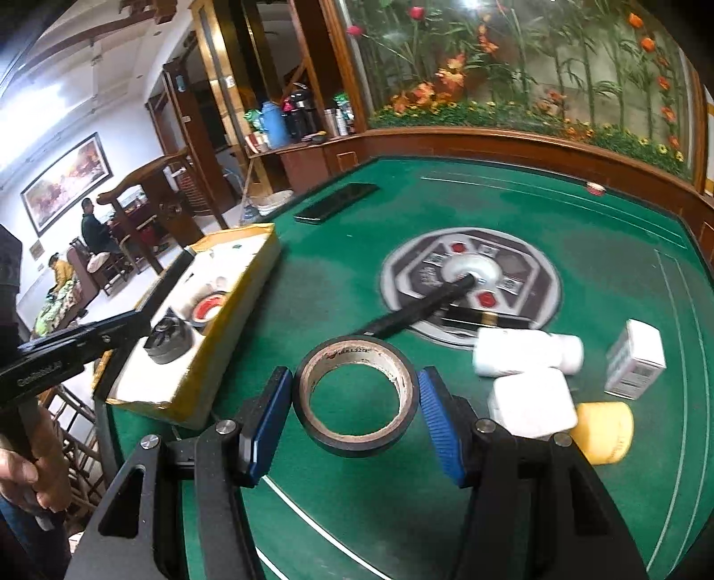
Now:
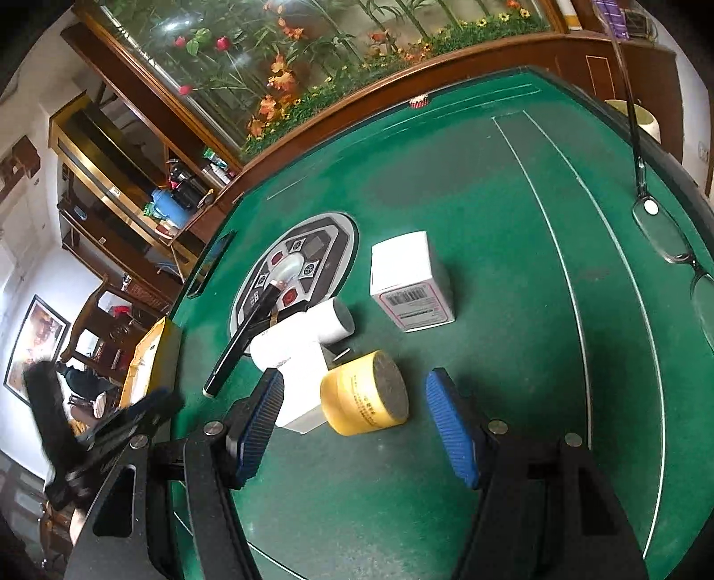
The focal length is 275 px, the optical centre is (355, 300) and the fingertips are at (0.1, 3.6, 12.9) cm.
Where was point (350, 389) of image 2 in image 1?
[616, 431]
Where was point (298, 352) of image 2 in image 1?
[533, 370]
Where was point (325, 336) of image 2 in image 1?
[566, 367]
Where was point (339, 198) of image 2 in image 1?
[532, 233]
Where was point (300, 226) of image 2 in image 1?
[486, 232]
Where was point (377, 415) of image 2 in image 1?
[616, 455]
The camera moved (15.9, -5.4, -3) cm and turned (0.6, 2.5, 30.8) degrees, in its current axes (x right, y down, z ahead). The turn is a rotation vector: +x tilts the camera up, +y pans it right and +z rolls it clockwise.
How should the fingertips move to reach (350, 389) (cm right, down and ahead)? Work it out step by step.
Match in image 1: (616, 431)
Lens distortion: too large to triangulate
Estimated depth: about 12.4 cm
Right of the camera: about -0.2 cm
Down from the camera: about 4.2 cm
From the fingertips = (right, down, depth) - fingertips = (-0.2, 4.2, 12.4) - (0.1, 3.6, 12.9) = (-0.3, 0.6, -0.5) cm
Between the fingers? yes
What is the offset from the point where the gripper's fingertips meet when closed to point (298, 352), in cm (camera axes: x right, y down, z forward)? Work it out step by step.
Match in image 1: (533, 370)
Lens distortion: too large to triangulate
Estimated depth: about 18.2 cm
Right of the camera = (x - centre x) * depth / focal length = (298 - 355) * 18.2 / 275 = -3.8 cm
Down from the camera = (y - centre y) * depth / focal length = (352 - 300) * 18.2 / 275 = 3.4 cm
From the fingertips = (right, down, depth) - fingertips = (-3.8, 3.4, 18.2) - (0.1, 3.6, 12.9) = (-3.9, -0.2, 5.3) cm
Between the fingers? no
